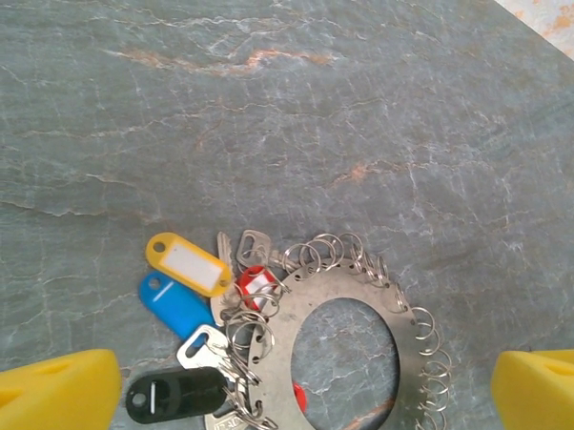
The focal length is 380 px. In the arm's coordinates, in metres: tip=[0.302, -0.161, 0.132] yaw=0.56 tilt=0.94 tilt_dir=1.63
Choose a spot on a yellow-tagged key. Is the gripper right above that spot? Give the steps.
Yellow-tagged key: at (173, 255)
Where the gripper would land: (179, 364)
Offset right in the picture ≈ -0.010 m
Offset up in the picture ≈ 0.056 m
Picture right, in the arm's axes = (cos(yaw), sin(yaw)) = (cos(0.56), sin(0.56)) = (0.847, 0.531)
Picture up, in the arm's axes = (-sin(yaw), cos(yaw)) = (-0.531, 0.847)
Move = offset right × picture right + offset up × picture up = -0.010 × (0.847, 0.531) + 0.056 × (-0.531, 0.847) = (-0.038, 0.042) m
Goal = tip + move = (0.302, -0.161) + (-0.038, 0.042) = (0.264, -0.119) m
Length of the move = √((-0.038)² + 0.042²) = 0.057 m
Lined up (within 0.02 m)? 0.057 ≥ 0.02, so no
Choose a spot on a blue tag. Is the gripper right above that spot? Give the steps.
Blue tag: at (174, 304)
Where the gripper would land: (179, 364)
Offset right in the picture ≈ -0.006 m
Offset up in the picture ≈ 0.030 m
Picture right, in the arm's axes = (cos(yaw), sin(yaw)) = (cos(0.56), sin(0.56)) = (0.847, 0.531)
Picture up, in the arm's axes = (-sin(yaw), cos(yaw)) = (-0.531, 0.847)
Move = offset right × picture right + offset up × picture up = -0.006 × (0.847, 0.531) + 0.030 × (-0.531, 0.847) = (-0.021, 0.022) m
Goal = tip + move = (0.302, -0.161) + (-0.021, 0.022) = (0.281, -0.139) m
Length of the move = √((-0.021)² + 0.022²) = 0.030 m
Lined up (within 0.02 m)? 0.030 ≥ 0.02, so no
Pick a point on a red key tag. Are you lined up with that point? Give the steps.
Red key tag: at (257, 278)
Where the gripper would land: (179, 364)
Offset right in the picture ≈ 0.041 m
Offset up in the picture ≈ 0.048 m
Picture right, in the arm's axes = (cos(yaw), sin(yaw)) = (cos(0.56), sin(0.56)) = (0.847, 0.531)
Picture up, in the arm's axes = (-sin(yaw), cos(yaw)) = (-0.531, 0.847)
Move = offset right × picture right + offset up × picture up = 0.041 × (0.847, 0.531) + 0.048 × (-0.531, 0.847) = (0.009, 0.062) m
Goal = tip + move = (0.302, -0.161) + (0.009, 0.062) = (0.311, -0.099) m
Length of the move = √(0.009² + 0.062²) = 0.063 m
Lined up (within 0.02 m)? 0.063 ≥ 0.02, so no
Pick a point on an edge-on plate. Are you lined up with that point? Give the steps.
Edge-on plate: at (336, 283)
Where the gripper would land: (179, 364)
Offset right in the picture ≈ 0.097 m
Offset up in the picture ≈ 0.050 m
Picture right, in the arm's axes = (cos(yaw), sin(yaw)) = (cos(0.56), sin(0.56)) = (0.847, 0.531)
Picture up, in the arm's axes = (-sin(yaw), cos(yaw)) = (-0.531, 0.847)
Move = offset right × picture right + offset up × picture up = 0.097 × (0.847, 0.531) + 0.050 × (-0.531, 0.847) = (0.056, 0.094) m
Goal = tip + move = (0.302, -0.161) + (0.056, 0.094) = (0.358, -0.067) m
Length of the move = √(0.056² + 0.094²) = 0.109 m
Lined up (within 0.02 m)? 0.109 ≥ 0.02, so no
